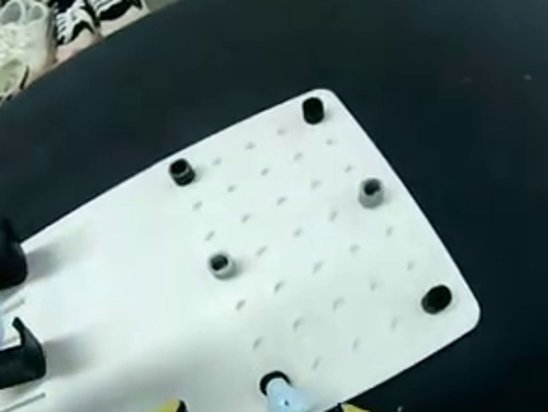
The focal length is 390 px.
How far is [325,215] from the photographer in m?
0.194

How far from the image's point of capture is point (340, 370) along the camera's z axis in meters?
0.159

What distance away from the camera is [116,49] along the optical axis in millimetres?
305

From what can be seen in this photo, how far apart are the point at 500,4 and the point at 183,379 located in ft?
1.233

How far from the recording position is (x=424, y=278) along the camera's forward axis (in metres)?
0.173

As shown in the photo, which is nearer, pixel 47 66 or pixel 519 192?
pixel 519 192

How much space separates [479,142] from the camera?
212 millimetres

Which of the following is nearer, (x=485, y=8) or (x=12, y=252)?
(x=12, y=252)

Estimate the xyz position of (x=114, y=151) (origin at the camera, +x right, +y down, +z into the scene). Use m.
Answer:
(-0.106, -0.038, 0.247)

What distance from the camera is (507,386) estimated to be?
0.150 meters

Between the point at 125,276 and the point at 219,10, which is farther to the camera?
the point at 219,10

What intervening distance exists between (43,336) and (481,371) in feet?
0.760

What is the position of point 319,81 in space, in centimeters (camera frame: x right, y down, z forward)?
(3.0, -8.2, 24.8)

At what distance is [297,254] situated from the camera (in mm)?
187

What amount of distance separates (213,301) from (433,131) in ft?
0.519

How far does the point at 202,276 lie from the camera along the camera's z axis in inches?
7.40

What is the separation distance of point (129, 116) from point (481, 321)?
253 millimetres

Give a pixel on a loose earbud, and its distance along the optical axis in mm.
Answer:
[286,401], 126 mm
